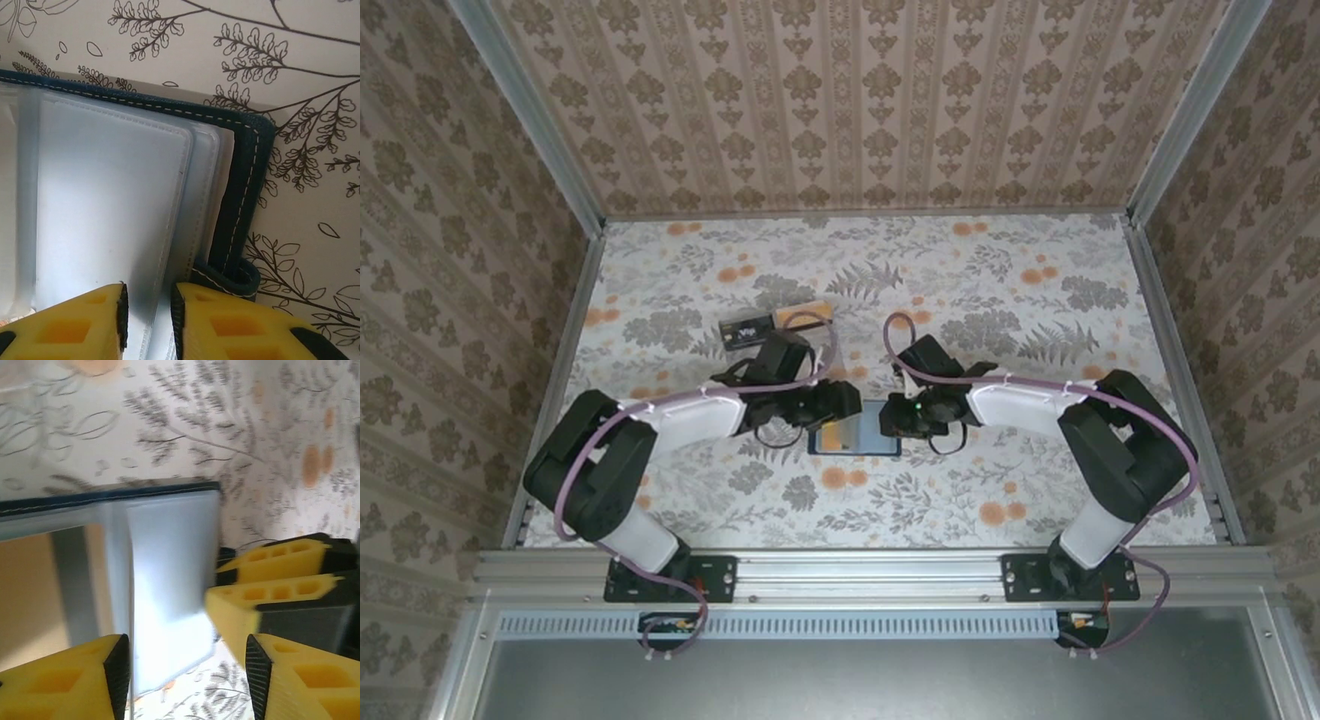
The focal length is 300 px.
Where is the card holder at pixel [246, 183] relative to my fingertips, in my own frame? Move the gripper 2.4 centimetres to the right, 3.9 centimetres up and 0.0 centimetres back.
